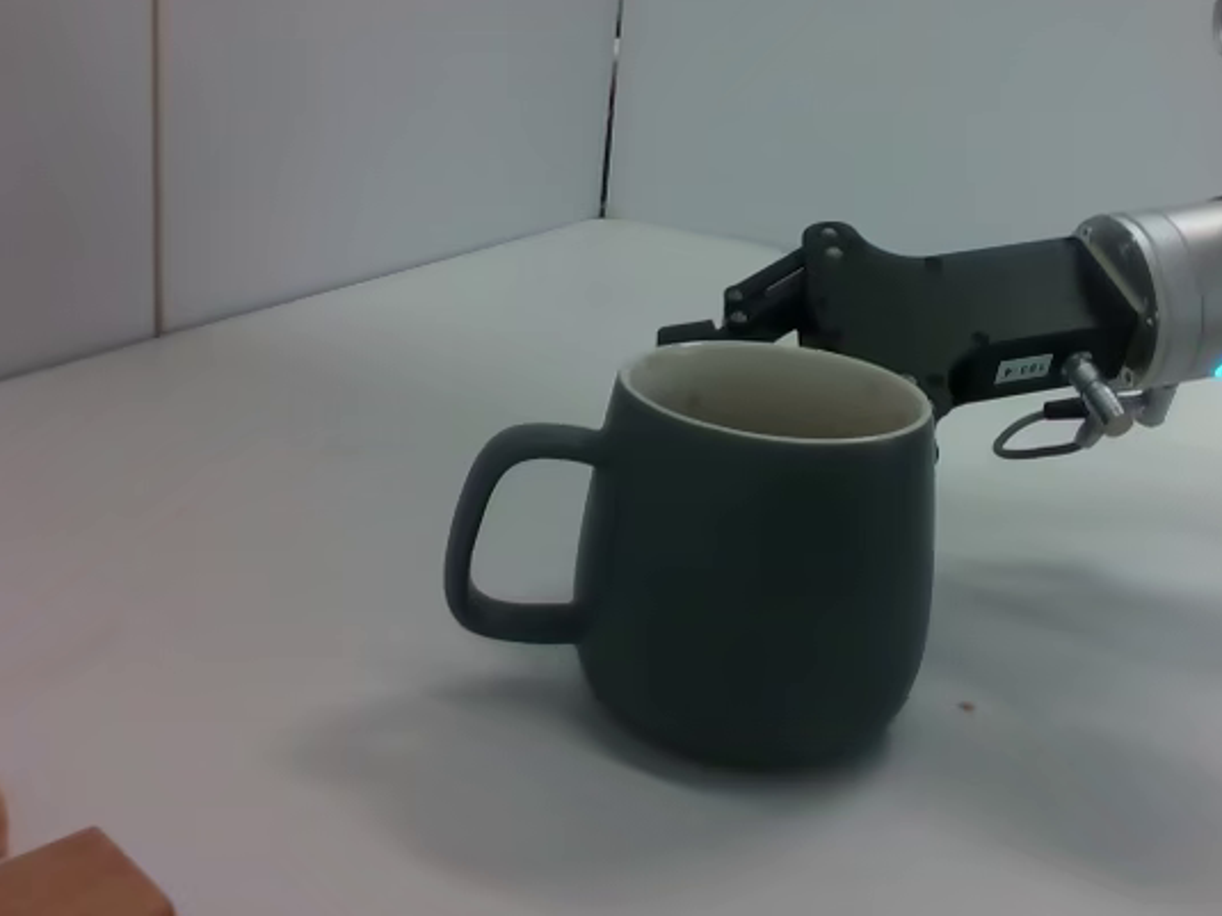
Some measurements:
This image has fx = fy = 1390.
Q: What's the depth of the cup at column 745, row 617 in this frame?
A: 0.319 meters
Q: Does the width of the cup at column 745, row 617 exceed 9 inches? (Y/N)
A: N
